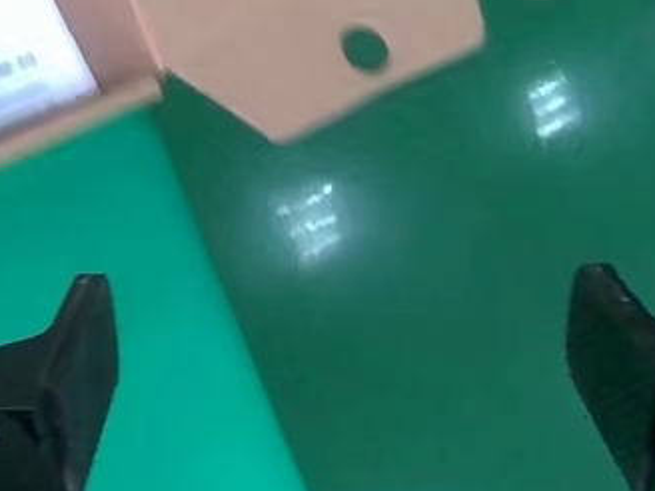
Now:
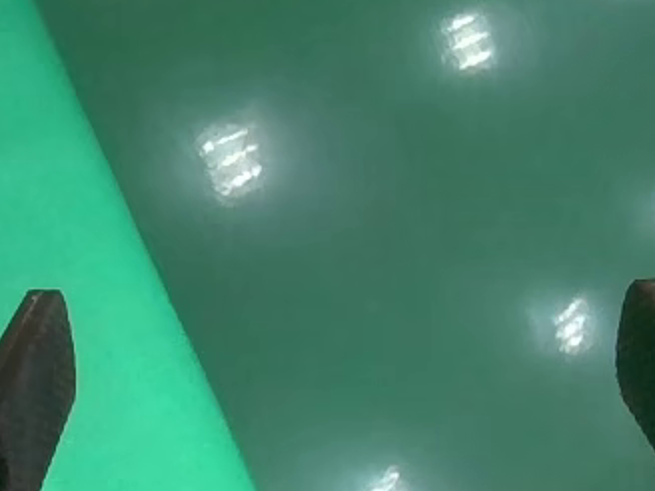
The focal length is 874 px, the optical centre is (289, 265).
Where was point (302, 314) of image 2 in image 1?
[434, 464]
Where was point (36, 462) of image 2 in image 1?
on the gripper
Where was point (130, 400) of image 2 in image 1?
out of view
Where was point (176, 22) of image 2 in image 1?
[307, 157]
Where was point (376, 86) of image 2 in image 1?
[507, 208]
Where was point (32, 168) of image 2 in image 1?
[161, 328]
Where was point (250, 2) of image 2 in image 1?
[381, 129]
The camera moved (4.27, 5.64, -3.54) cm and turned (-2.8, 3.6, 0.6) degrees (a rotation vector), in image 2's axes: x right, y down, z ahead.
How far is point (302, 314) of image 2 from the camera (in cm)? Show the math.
In image 1: (434, 464)
Lens distortion: small
With the camera's turn undone = (434, 464) rotated by (2.8, -3.6, -0.6) degrees = (379, 417)
Disparity in y = 417 - 314 = 103 px
Pixels from centre = 417 - 265 = 152 px
Depth = (focal length * move down - pixels from centre * move ahead) / disparity = (874 * 5.64 - 152 * (-3.54)) / 103 = (4929.36 - (-538.08)) / 103 = 5467.44 / 103 = 53.1 cm
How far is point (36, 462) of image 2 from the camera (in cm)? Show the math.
In image 1: it moves with the camera, so can't triangulate
Depth by eye: about 12.7 cm
